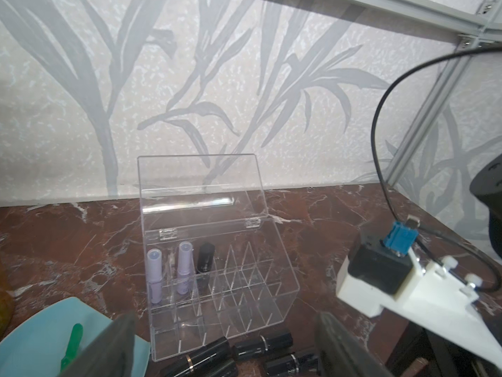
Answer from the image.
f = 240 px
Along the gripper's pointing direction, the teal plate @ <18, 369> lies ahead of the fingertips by 0.074 m.
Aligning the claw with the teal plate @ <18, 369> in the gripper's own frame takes 0.208 m to the left and 0.169 m down.
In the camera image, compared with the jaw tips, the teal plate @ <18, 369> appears lower.
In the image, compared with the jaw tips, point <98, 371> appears lower.
